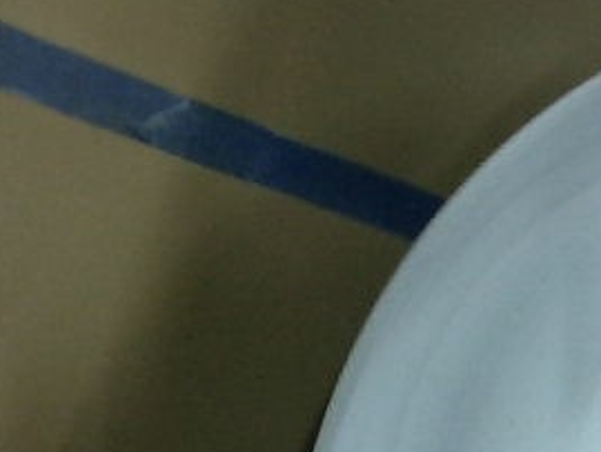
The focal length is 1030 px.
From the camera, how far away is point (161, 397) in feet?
0.616

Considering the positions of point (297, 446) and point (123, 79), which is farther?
point (297, 446)

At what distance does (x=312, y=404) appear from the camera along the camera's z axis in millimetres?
199

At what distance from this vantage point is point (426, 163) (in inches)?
7.84

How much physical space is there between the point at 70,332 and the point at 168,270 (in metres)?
0.020

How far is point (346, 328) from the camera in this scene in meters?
0.199

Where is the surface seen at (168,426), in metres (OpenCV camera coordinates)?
(-0.024, 0.036, 0.189)

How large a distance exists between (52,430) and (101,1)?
0.074 m

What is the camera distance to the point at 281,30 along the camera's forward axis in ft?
0.607

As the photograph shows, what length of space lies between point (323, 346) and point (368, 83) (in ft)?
0.166

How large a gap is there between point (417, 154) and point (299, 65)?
1.16 inches

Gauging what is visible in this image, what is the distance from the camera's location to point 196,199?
7.25 inches

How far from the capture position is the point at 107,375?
0.184 meters

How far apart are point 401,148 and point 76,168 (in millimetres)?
61

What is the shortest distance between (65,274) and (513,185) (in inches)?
3.22

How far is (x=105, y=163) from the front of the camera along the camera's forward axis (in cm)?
17.8

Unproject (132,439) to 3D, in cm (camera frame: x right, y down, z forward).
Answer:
(-3.0, 3.8, 18.7)

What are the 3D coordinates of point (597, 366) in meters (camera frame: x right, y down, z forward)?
(0.061, 0.029, 0.209)

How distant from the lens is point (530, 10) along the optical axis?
202mm
